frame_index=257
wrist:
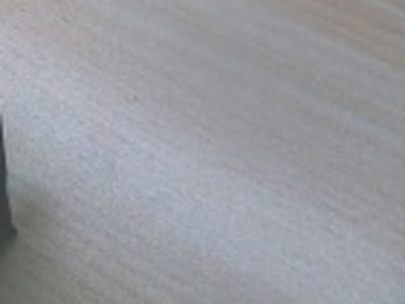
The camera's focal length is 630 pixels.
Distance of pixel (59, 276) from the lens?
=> That's 10.0 centimeters.
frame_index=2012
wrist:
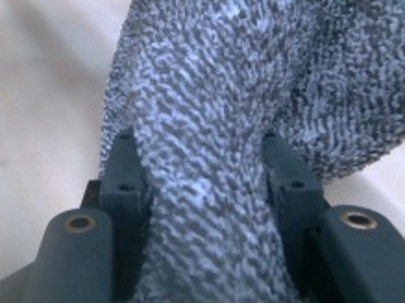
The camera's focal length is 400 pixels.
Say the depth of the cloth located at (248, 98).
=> About 8.9 centimeters from the camera.
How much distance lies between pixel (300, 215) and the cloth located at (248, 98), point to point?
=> Roughly 2.7 centimeters in a straight line.
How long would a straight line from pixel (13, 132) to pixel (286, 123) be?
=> About 12.1 centimeters apart.
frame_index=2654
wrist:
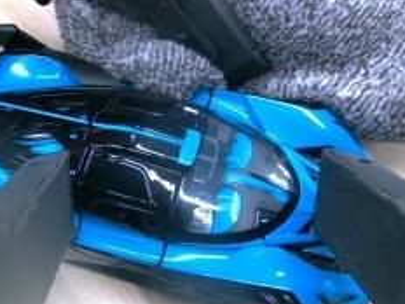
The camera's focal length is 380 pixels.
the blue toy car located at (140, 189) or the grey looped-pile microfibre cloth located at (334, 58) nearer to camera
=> the blue toy car
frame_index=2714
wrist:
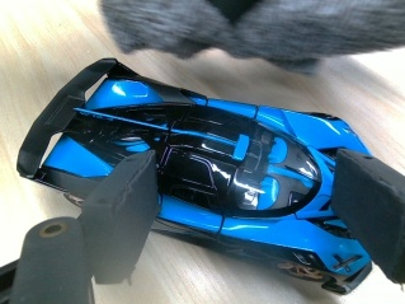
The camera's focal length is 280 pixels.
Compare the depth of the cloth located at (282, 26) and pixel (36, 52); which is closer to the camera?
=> I'd say the cloth located at (282, 26).
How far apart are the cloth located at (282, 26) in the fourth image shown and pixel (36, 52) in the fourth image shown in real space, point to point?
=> They're about 18.4 centimeters apart.
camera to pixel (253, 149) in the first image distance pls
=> That's 10.9 centimeters.
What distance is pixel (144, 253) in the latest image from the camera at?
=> 11.9 centimeters from the camera.
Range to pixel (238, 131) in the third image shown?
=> Pixel (238, 131) in the third image shown sits about 11.9 centimeters away.
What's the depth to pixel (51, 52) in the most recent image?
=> Pixel (51, 52) in the most recent image sits about 20.6 centimeters away.
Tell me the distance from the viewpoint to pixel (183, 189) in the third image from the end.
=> About 7.6 centimeters from the camera.
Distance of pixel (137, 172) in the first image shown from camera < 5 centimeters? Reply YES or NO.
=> NO
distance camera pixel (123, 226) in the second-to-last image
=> Estimated at 10.0 centimeters.
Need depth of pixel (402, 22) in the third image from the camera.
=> 12.0 centimeters.
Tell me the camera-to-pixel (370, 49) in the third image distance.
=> Its depth is about 12.3 centimeters.
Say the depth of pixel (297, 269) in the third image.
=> Roughly 9.8 centimeters from the viewpoint.
